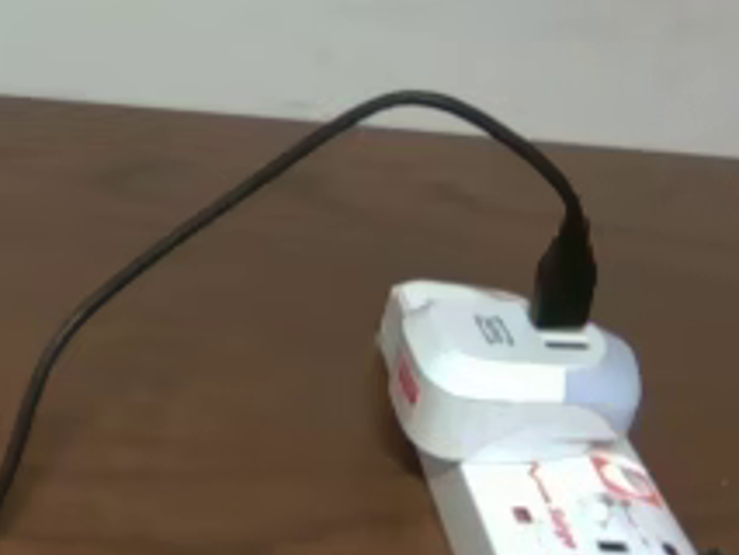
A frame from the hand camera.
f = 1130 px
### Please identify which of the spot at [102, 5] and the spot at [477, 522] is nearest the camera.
spot at [477, 522]

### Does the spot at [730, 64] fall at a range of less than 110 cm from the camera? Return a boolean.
true

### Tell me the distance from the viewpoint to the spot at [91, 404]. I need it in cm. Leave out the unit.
37.9

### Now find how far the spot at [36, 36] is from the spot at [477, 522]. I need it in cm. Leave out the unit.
36.9

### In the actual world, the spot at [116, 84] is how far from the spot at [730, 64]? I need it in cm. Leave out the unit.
32.7

